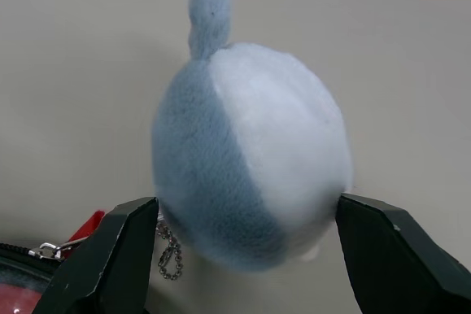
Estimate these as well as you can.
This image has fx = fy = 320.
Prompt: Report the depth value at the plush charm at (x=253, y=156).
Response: 82 mm

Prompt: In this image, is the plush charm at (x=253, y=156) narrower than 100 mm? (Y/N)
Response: Y

